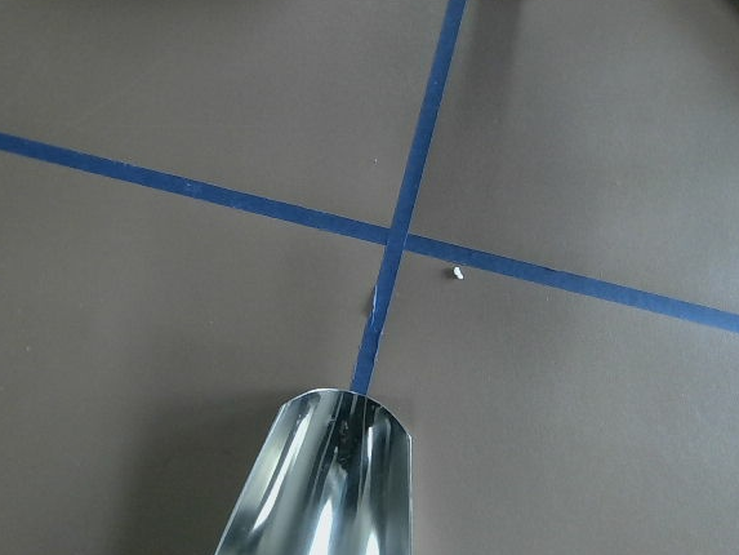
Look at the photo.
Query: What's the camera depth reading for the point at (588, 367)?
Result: Approx. 33 cm.
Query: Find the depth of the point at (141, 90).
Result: Approx. 34 cm.
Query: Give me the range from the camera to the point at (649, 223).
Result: Approx. 34 cm.
